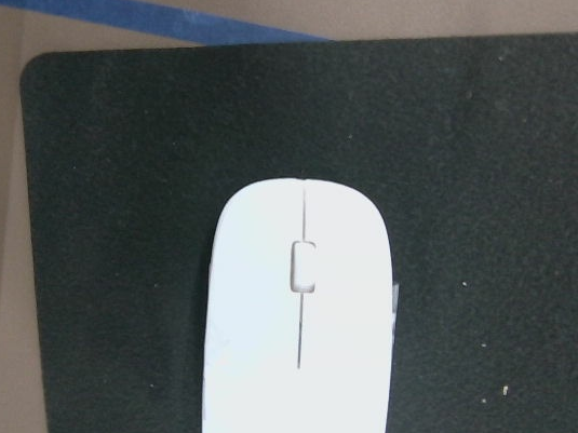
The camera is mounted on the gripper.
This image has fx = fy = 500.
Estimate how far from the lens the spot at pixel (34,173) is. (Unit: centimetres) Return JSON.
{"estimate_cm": 16.4}
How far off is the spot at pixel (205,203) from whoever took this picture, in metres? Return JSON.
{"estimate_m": 0.169}
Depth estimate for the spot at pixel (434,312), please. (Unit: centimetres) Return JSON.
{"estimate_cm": 17.8}
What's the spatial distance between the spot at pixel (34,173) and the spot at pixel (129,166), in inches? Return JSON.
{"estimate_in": 1.3}
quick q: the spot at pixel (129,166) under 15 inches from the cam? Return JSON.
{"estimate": true}
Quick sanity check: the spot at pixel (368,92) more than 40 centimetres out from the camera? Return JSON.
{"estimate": false}
